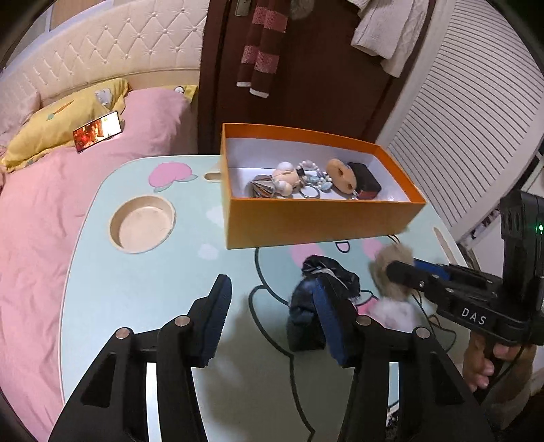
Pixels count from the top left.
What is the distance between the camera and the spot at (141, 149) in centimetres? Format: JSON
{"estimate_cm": 41.2}

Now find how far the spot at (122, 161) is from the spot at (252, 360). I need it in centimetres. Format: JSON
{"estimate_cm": 46.8}

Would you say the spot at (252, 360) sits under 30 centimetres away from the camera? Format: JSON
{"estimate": true}

